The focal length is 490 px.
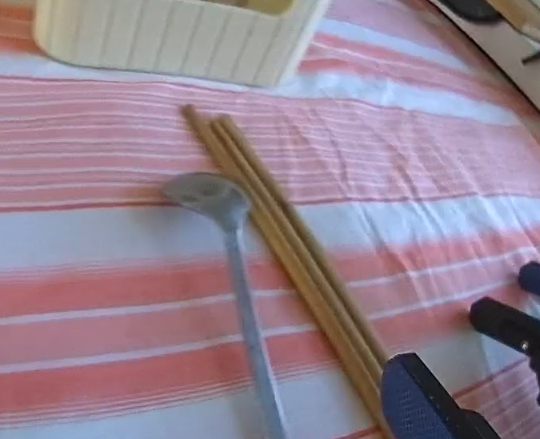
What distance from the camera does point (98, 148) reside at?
0.20 m

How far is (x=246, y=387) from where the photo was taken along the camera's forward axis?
0.537ft

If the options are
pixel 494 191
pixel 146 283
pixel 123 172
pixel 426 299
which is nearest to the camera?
pixel 146 283

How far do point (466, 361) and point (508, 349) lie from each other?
0.04m

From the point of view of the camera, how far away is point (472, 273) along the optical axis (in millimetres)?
263

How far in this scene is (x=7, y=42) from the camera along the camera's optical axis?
22.5 cm

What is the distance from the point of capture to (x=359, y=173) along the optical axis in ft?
0.90

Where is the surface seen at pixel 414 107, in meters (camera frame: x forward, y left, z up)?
(0.359, -0.112, 0.083)

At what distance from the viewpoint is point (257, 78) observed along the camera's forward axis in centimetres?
28.2

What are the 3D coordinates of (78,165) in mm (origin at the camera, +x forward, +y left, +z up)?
(194, 79, 23)

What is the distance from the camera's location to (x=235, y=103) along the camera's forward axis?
0.873ft

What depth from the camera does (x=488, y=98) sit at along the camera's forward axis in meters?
0.45

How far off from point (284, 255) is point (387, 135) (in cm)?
14.6

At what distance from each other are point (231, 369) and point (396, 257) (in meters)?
0.11

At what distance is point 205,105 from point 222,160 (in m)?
0.04

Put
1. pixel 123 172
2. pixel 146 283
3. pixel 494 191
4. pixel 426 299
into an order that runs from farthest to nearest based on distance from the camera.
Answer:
1. pixel 494 191
2. pixel 426 299
3. pixel 123 172
4. pixel 146 283

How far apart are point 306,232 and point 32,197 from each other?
0.12 meters

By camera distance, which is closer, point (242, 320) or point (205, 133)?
point (242, 320)

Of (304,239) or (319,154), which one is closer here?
(304,239)

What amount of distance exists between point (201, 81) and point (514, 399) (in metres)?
0.24

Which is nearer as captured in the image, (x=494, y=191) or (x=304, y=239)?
(x=304, y=239)

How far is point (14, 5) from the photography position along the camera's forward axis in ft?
0.82

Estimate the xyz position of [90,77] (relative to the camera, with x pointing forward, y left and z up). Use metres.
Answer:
(0.233, 0.090, 0.073)
